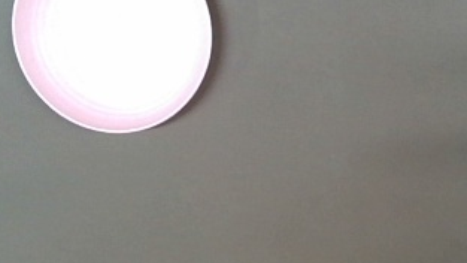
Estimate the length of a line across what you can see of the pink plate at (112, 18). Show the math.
Actual span: about 19.5 cm
Opposite edges: (12, 31), (211, 31)
Apparent span = 211 - 12 = 199 px
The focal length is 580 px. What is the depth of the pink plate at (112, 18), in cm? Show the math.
Distance from the camera = focal length * actual span / apparent span = 580 * 19.5 / 199 = 56.8 cm
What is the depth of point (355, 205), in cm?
62.1
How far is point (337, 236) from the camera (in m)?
0.63
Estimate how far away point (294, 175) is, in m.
0.61
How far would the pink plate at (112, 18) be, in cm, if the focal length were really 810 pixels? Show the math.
Distance from the camera = focal length * actual span / apparent span = 810 * 19.5 / 199 = 79.4 cm
